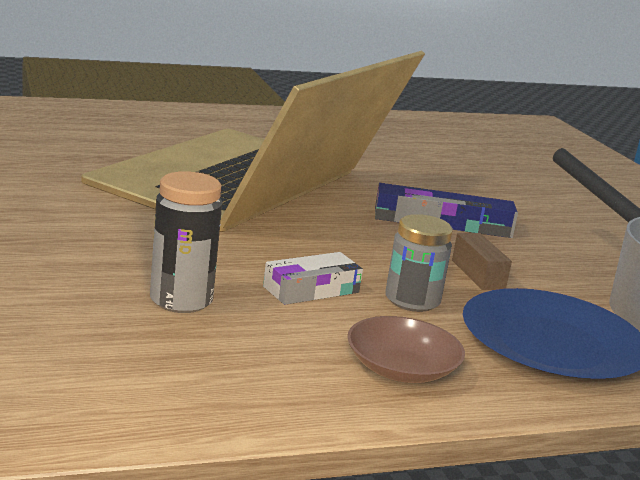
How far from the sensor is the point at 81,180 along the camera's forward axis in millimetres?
1322

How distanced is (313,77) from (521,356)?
193.01 inches

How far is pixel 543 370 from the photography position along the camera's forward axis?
3.161 feet

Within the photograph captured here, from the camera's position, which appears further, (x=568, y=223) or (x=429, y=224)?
(x=568, y=223)

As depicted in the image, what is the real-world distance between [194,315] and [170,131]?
0.627 meters

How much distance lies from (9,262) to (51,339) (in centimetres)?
17.6

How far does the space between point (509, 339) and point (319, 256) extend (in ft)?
0.752

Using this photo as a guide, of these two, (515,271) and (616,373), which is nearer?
(616,373)

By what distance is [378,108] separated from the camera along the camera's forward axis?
1393mm

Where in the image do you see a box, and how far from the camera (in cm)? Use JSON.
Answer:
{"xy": [312, 277], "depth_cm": 107.0}

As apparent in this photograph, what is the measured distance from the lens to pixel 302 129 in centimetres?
120.6

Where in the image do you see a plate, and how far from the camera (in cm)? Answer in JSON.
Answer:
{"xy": [554, 332], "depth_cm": 107.7}

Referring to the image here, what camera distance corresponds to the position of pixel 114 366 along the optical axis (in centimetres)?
90.6

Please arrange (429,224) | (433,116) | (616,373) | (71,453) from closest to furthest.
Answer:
(71,453), (616,373), (429,224), (433,116)

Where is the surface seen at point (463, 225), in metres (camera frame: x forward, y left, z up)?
(1.332, -0.192, 0.019)

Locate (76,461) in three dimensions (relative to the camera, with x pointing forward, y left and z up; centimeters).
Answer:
(77.0, 18.9, -17.2)

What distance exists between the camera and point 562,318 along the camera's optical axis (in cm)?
110.8

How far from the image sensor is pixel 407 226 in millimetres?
1063

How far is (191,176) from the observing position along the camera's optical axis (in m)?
1.004
